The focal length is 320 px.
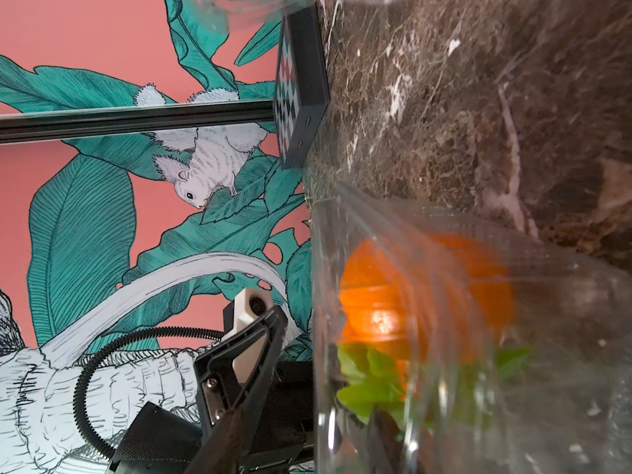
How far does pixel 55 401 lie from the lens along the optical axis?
52.6cm

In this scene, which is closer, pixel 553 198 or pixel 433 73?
pixel 553 198

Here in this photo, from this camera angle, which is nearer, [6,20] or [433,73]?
[433,73]

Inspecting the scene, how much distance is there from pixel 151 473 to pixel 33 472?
508 millimetres

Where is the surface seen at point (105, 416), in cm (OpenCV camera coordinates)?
(-37.4, 29.7, 53.4)

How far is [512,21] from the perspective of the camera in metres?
0.133

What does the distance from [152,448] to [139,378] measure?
0.395 m

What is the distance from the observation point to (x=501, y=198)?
0.147 m

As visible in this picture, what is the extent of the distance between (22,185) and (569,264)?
81.9 centimetres

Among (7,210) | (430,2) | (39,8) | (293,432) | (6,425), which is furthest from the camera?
(7,210)

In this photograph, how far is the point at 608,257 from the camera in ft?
0.350

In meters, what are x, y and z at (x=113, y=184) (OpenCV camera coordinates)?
(-0.408, -0.097, 0.617)

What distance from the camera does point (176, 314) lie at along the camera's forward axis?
0.587m

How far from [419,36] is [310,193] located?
0.374 meters

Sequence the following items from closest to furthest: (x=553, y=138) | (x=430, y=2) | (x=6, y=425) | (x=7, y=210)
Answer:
(x=553, y=138), (x=430, y=2), (x=6, y=425), (x=7, y=210)

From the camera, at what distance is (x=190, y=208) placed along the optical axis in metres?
0.633

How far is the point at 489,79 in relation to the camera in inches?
5.79

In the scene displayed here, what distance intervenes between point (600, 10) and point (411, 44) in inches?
4.53

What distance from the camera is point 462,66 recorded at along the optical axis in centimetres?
16.3

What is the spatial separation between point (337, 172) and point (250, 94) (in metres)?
0.357

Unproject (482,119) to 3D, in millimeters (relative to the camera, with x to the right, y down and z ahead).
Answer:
(78, -52, 154)

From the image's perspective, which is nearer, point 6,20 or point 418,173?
point 418,173

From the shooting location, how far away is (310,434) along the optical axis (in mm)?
224
